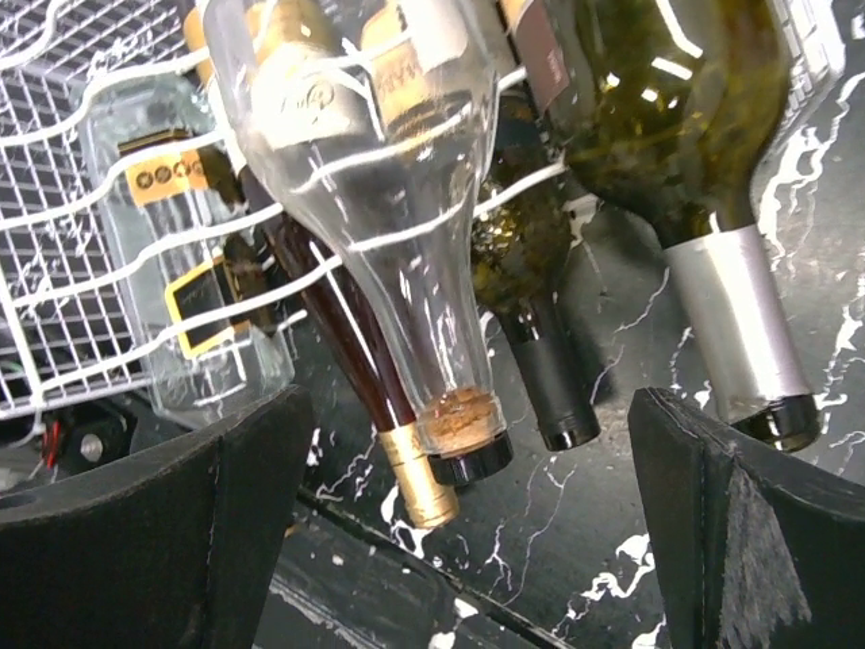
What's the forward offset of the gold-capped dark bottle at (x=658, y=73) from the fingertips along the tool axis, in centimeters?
~6.9 cm.

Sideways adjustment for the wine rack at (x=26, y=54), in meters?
Left 0.229 m.

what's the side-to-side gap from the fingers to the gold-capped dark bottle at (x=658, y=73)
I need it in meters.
Right 0.050 m.

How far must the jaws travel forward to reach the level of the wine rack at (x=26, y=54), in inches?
~8.5 in.

